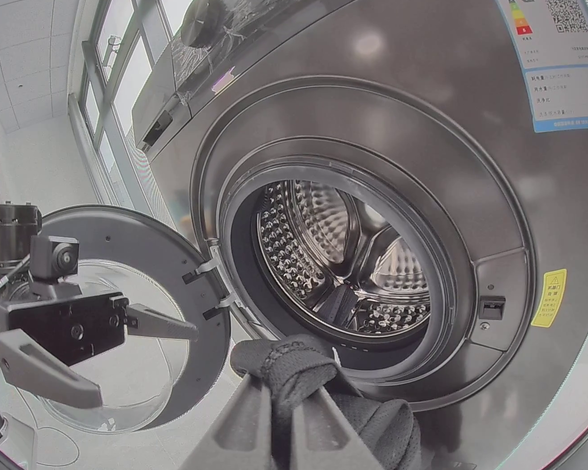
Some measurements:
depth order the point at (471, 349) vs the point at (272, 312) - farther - The point at (272, 312)
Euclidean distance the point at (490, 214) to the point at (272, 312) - 35 cm
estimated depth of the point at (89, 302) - 13 cm
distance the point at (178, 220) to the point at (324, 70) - 36 cm
